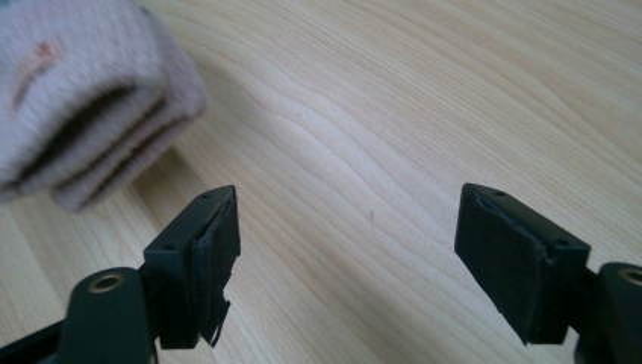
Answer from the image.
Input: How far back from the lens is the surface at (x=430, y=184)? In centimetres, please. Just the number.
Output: 17.5
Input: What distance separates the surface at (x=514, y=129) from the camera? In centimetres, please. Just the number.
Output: 18.5
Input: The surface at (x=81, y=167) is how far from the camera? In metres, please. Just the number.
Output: 0.127
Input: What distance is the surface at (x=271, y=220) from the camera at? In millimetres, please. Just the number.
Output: 172
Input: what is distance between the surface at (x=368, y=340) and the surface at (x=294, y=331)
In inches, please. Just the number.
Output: 1.3
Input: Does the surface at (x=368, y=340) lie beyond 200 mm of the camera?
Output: no
